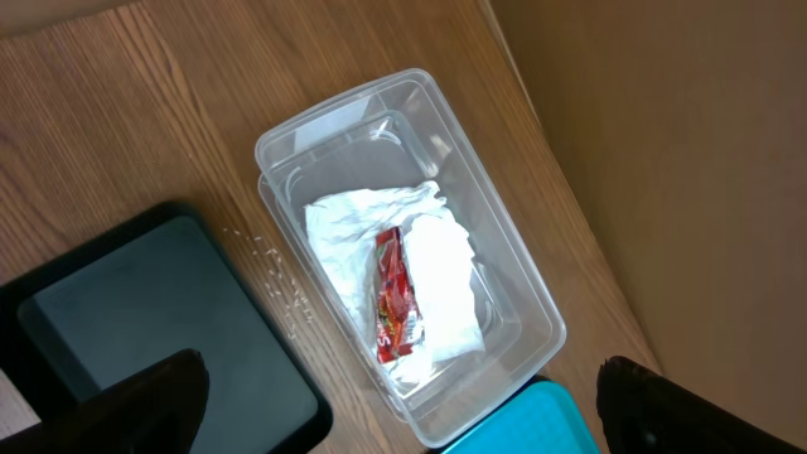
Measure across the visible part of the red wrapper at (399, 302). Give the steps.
Actual span: about 13.0 cm
Edges: (398, 228), (400, 356)
Span in the image = sqrt((400 - 398)^2 + (356 - 228)^2) = 128 px
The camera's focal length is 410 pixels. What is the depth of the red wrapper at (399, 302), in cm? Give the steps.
Distance from the camera = focal length * actual span / span in the image = 410 * 13.0 / 128 = 41.6 cm
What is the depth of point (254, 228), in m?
0.426
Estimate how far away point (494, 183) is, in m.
0.527
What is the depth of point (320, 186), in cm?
44.9
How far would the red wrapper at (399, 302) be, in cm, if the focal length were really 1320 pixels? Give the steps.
Distance from the camera = focal length * actual span / span in the image = 1320 * 13.0 / 128 = 134.1 cm
